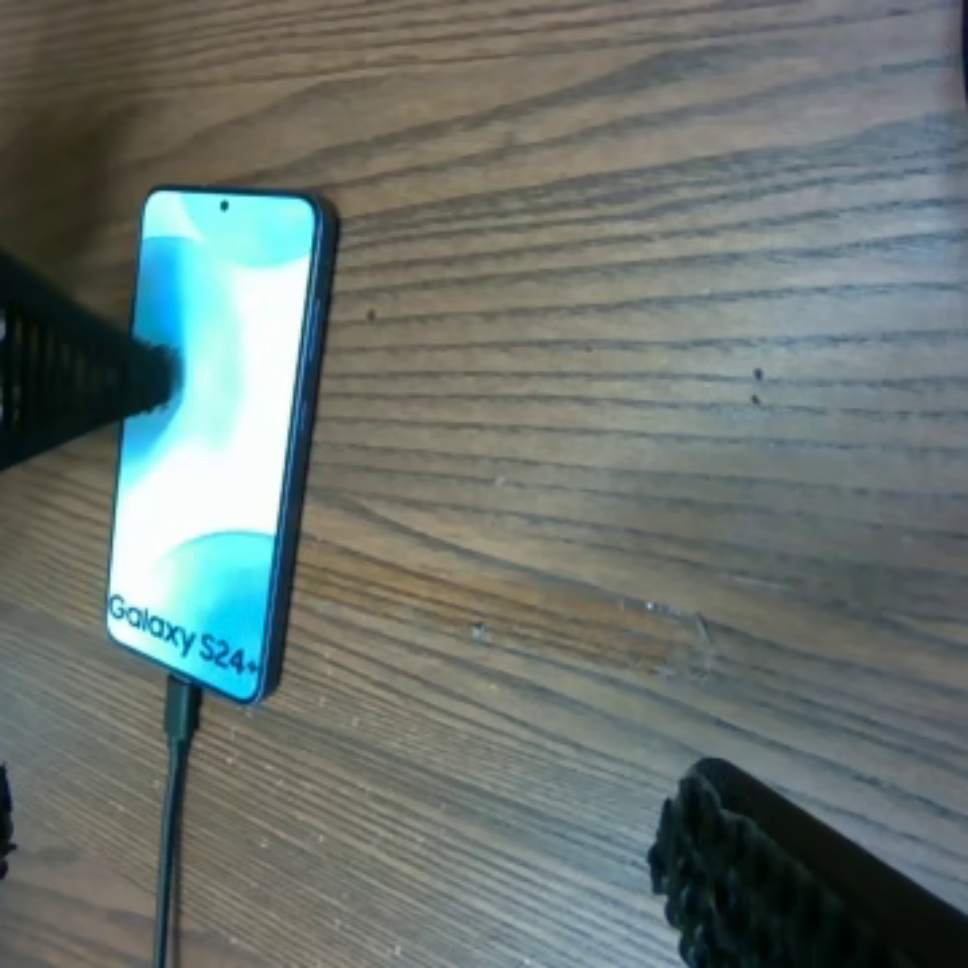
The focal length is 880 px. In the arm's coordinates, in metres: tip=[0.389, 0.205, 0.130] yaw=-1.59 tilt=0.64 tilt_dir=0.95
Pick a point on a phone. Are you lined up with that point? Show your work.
Phone: pixel (219, 445)
Where the gripper would land if it went straight down: (661, 585)
Gap right in the image ≈ -0.136 m
Gap up in the image ≈ 0.030 m
Image right, in the arm's axes = (cos(yaw), sin(yaw)) = (cos(-1.59), sin(-1.59)) = (-0.019, -1.000)
Image up, in the arm's axes = (-sin(yaw), cos(yaw)) = (1.000, -0.019)
Move = gap right × image right + gap up × image up = -0.136 × (-0.019, -1.000) + 0.030 × (1.000, -0.019) = (0.033, 0.135) m
Goal = tip + move = (0.389, 0.205) + (0.033, 0.135) = (0.422, 0.340) m
Distance to move = √(0.033² + 0.135²) = 0.139 m
Lined up (within 0.02 m)? 0.139 ≥ 0.02, so no
